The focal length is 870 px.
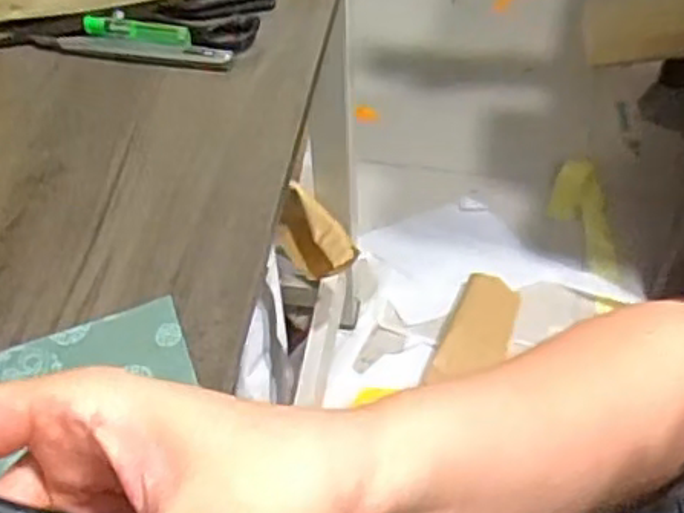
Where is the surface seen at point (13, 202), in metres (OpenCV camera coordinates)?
(-0.222, -0.035, 0.580)

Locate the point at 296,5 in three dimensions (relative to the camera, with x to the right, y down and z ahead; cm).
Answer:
(-3.8, -19.1, 70.5)

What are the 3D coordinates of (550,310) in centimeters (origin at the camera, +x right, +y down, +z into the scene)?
(32.3, 8.8, 137.9)

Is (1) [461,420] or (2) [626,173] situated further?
(2) [626,173]

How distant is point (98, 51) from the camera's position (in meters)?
0.679

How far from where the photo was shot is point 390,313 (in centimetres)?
137.1

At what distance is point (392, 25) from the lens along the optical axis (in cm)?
181.9

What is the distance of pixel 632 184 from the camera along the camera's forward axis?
1.527 m

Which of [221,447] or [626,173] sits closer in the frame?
[221,447]

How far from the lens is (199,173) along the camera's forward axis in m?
0.594

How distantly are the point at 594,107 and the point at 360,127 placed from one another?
0.446 metres

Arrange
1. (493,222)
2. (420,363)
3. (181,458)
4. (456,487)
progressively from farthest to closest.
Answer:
(493,222)
(420,363)
(456,487)
(181,458)

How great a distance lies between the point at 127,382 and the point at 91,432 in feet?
0.055

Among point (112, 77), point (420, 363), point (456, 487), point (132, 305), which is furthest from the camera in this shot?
point (420, 363)

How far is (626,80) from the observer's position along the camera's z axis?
174.3cm

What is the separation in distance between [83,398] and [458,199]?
53.63 inches

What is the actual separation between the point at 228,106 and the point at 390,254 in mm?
823

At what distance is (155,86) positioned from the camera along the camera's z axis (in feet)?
2.157

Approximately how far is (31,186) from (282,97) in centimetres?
19.1

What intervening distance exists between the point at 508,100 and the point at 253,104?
3.675 feet

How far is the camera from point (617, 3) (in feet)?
4.834

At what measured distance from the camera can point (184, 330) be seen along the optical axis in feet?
1.678
